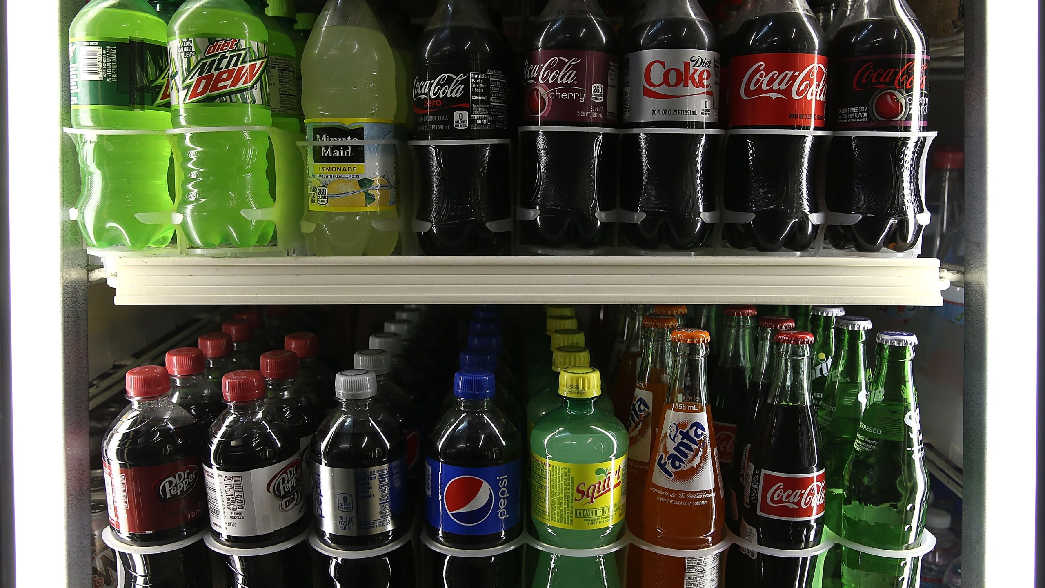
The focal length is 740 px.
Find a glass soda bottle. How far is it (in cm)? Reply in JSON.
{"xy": [648, 405], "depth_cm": 60.8}
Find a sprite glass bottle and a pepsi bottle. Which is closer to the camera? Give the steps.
Sprite glass bottle: at (823, 347), depth ≈ 69.4 cm
Pepsi bottle: at (473, 488), depth ≈ 52.7 cm
Depths: 52.7 < 69.4
Closer to the camera: pepsi bottle
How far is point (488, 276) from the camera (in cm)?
49.2
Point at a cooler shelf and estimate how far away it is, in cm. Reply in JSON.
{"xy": [528, 281], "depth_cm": 49.3}
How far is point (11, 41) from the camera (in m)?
0.47
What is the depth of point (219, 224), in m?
0.53
